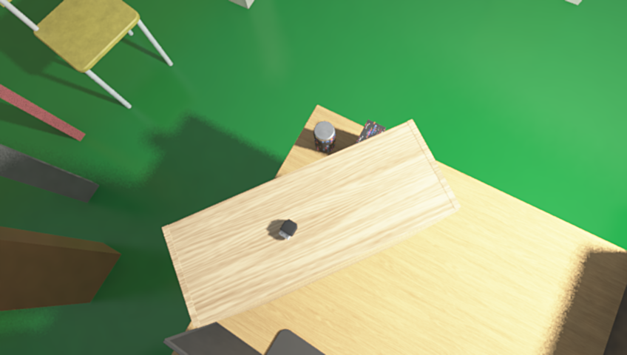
Tell me how far into the scene the surface at (313,105) sits, measured from the camera. (Unit: meters) Use a full sentence.
The depth of the surface at (313,105) is 2.32 m.
Does the plug at (287,228) appear closer to the camera than the jar at (324,137) in this picture? Reply YES or NO.
YES.
Tell me the distance from the camera to the surface at (92,309). (Unit: meters) Use a full sentence.
The surface at (92,309) lies at roughly 2.07 m from the camera.
